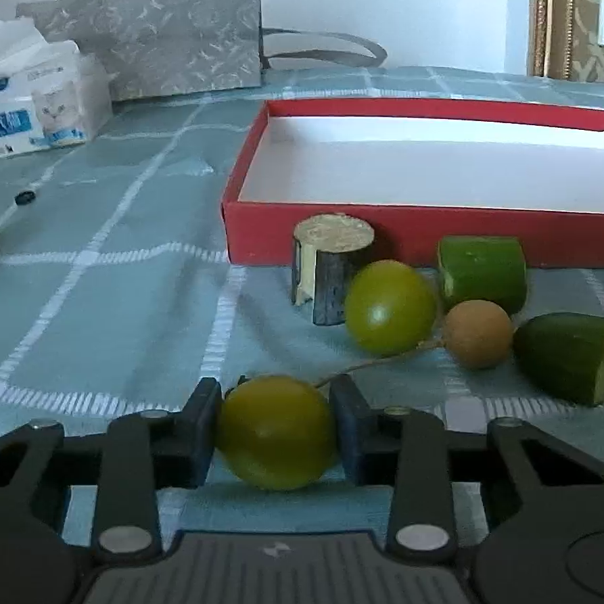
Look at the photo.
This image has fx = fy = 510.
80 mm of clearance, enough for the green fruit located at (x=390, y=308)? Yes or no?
Yes.
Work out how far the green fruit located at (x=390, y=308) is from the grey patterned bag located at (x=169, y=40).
459 mm.
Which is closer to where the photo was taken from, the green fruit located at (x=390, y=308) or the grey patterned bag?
The green fruit.
